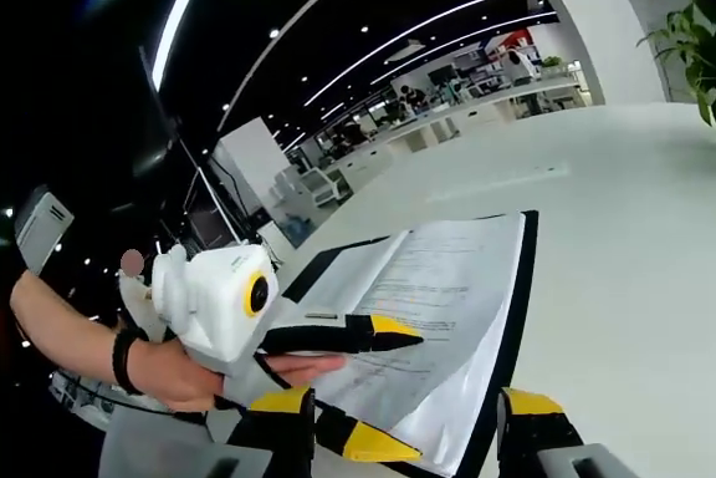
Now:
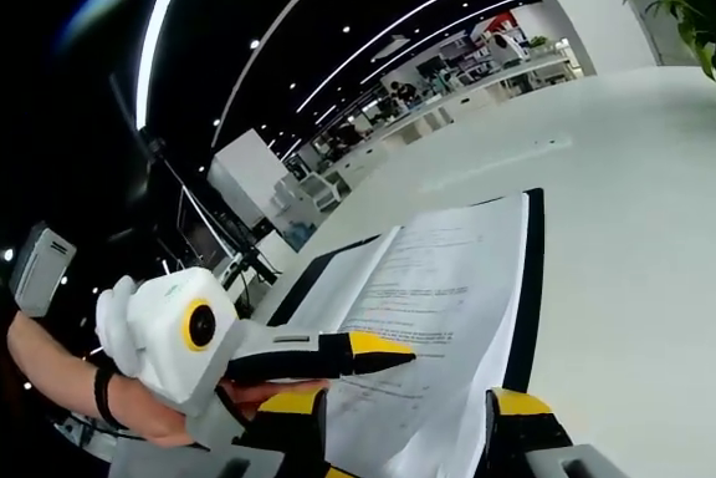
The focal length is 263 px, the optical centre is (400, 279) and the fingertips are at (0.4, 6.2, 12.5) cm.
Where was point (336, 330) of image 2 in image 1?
[355, 313]
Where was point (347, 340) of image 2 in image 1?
[369, 321]
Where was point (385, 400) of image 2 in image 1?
[396, 374]
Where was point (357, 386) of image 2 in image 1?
[369, 364]
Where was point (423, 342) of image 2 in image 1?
[429, 329]
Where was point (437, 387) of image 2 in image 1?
[441, 364]
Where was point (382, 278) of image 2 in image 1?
[392, 274]
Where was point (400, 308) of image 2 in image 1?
[409, 300]
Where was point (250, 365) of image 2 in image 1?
[284, 336]
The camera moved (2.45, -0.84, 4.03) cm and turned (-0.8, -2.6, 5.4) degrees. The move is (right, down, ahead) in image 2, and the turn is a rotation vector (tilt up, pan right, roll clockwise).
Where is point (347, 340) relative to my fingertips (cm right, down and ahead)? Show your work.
Match in image 1: (369, 321)
Lens distortion: small
Corrected for the turn = (369, 321) rotated by (0.8, 2.6, -5.4) degrees = (385, 319)
Shift in x = 385 - 347 = 38 px
Pixels from centre = 385 - 400 = -15 px
Depth = (focal length · move right - pixels from centre · move ahead) / shift = (263 · 2.45 - (-15) · 4.03) / 38 = (644.35 - (-60.45)) / 38 = 704.8 / 38 = 18.5 cm
Right of the camera ≈ -3.9 cm
Down from the camera ≈ 4.4 cm
Offset = (right, down, depth) - fingertips = (-3.9, 4.4, 18.5) - (0.4, 6.2, 12.5) = (-4.3, -1.8, 6.0) cm
Between the fingers? no
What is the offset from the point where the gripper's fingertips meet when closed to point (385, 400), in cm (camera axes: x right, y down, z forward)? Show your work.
Match in image 1: (396, 374)
Lens distortion: small
Corrected for the turn = (396, 374) rotated by (0.8, 2.6, -5.4) degrees = (417, 369)
Shift in x = 417 - 385 = 32 px
Pixels from centre = 417 - 400 = 17 px
Depth = (focal length · move right - pixels from centre · move ahead) / shift = (263 · 2.45 - 17 · 4.03) / 32 = (644.35 - 68.51) / 32 = 575.84 / 32 = 18.0 cm
Right of the camera ≈ -1.1 cm
Down from the camera ≈ 9.0 cm
Offset = (right, down, depth) - fingertips = (-1.1, 9.0, 18.0) - (0.4, 6.2, 12.5) = (-1.5, 2.8, 5.5) cm
Between the fingers? no
